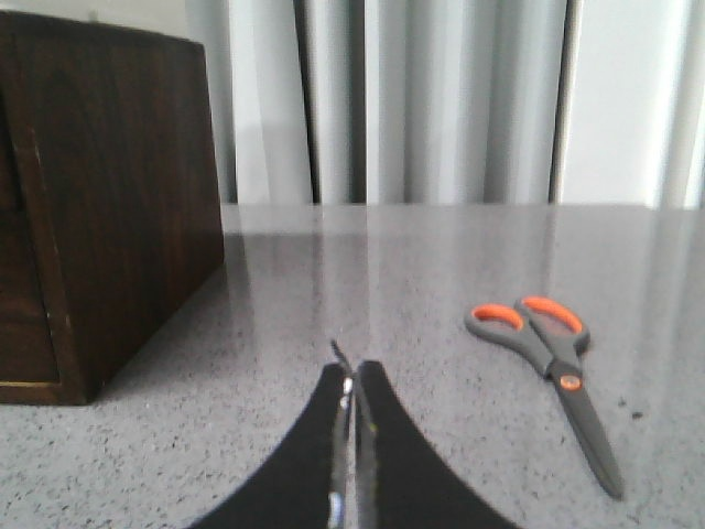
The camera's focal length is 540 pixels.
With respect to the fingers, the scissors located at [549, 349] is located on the right.
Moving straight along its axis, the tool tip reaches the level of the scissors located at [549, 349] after 7.9 in.
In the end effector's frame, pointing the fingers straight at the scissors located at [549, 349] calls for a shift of 4.9 in to the right and 4.2 in down.
